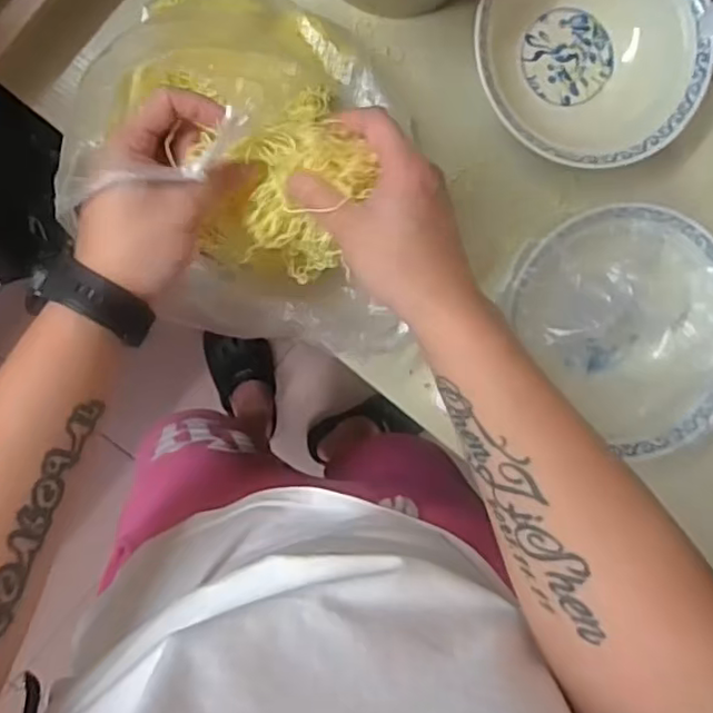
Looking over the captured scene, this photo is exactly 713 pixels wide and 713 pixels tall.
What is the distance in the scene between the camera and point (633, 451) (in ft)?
1.738

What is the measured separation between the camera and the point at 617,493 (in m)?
0.352

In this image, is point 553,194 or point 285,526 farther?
point 553,194

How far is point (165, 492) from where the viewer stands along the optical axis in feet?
1.952

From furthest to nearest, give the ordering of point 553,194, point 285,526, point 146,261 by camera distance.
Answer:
point 553,194
point 285,526
point 146,261

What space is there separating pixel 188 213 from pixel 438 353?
0.524 feet

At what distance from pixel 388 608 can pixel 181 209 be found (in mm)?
239

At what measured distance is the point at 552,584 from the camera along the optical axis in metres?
0.348

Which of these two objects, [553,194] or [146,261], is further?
[553,194]

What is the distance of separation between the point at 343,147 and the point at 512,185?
0.224 m

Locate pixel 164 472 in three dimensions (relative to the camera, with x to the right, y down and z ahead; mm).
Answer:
(-180, 103, 637)

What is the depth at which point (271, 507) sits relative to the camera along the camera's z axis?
19.68 inches

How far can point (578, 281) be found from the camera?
18.72 inches

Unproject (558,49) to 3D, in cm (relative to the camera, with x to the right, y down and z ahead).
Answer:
(16.7, -26.0, 55.9)

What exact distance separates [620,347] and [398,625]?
314 millimetres

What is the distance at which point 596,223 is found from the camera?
1.600ft

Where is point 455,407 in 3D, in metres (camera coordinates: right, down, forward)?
(0.054, 0.025, 0.388)

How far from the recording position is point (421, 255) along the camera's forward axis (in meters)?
0.386

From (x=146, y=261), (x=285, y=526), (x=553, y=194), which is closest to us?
(x=146, y=261)

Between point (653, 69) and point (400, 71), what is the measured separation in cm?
20.3

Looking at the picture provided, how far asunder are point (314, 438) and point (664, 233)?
92.5cm

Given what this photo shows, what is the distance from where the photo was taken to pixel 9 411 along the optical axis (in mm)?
343

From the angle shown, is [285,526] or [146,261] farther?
[285,526]
